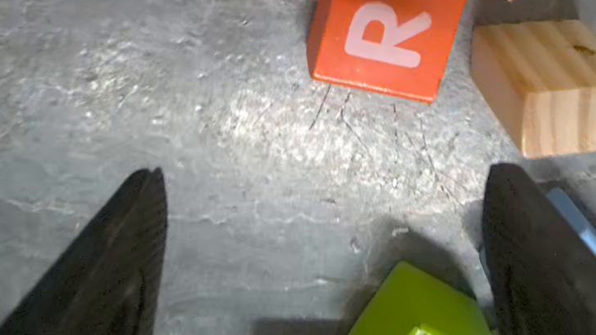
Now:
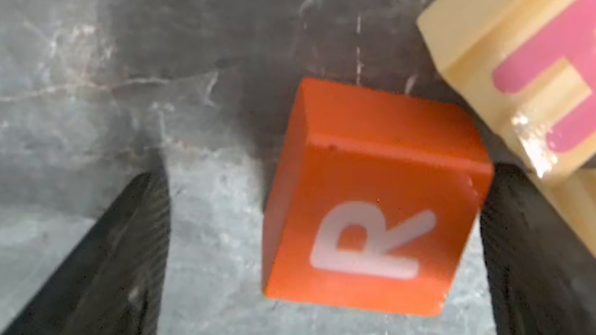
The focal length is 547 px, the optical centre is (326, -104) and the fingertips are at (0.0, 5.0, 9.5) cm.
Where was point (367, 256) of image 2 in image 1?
[384, 47]
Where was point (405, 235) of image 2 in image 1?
[410, 32]
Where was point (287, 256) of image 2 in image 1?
[328, 44]
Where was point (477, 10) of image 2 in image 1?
out of view
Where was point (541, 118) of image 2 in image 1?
out of view
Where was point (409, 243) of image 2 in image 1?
[413, 38]
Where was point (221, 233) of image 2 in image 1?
[276, 54]
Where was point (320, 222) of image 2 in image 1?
[352, 17]
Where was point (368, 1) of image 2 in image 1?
out of view
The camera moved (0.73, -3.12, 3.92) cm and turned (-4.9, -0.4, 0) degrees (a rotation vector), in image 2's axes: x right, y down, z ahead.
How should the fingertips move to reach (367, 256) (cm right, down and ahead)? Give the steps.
Same point in image 1: (384, 47)
Lens distortion: small
Without the rotation = (384, 47) rotated by (4.9, 0.4, 0) degrees = (387, -2)
Shift in y = -2 − 256 = -258 px
Pixels from centre = -2 − (-104) = 102 px
Depth = (focal length × move down − pixels from centre × move ahead) / shift = (547 × (-3.12) − 102 × 3.92) / (-258) = (-1706.64 − 399.84) / (-258) = -2106.48 / (-258) = 8.2 cm
Right of the camera ≈ 0.6 cm
Down from the camera ≈ 5.1 cm
From the fingertips = (right, down, depth) − fingertips = (0.6, 5.1, 8.2) − (0.0, 5.0, 9.5) = (0.6, 0.1, -1.3) cm
Would the fingertips close on that exact spot? yes
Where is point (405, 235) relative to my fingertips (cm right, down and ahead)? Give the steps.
Same point in image 1: (410, 32)
Lens distortion: small
Without the rotation = (410, 32) rotated by (4.9, 0.4, 0) degrees = (412, -17)
Shift in y = -17 − 235 = -252 px
Pixels from centre = -17 − (-104) = 87 px
Depth = (focal length × move down − pixels from centre × move ahead) / shift = (547 × (-3.12) − 87 × 3.92) / (-252) = (-1706.64 − 341.04) / (-252) = -2047.68 / (-252) = 8.1 cm
Right of the camera ≈ 1.2 cm
Down from the camera ≈ 4.7 cm
From the fingertips = (right, down, depth) − fingertips = (1.2, 4.7, 8.1) − (0.0, 5.0, 9.5) = (1.2, -0.3, -1.4) cm
Would the fingertips close on that exact spot? yes
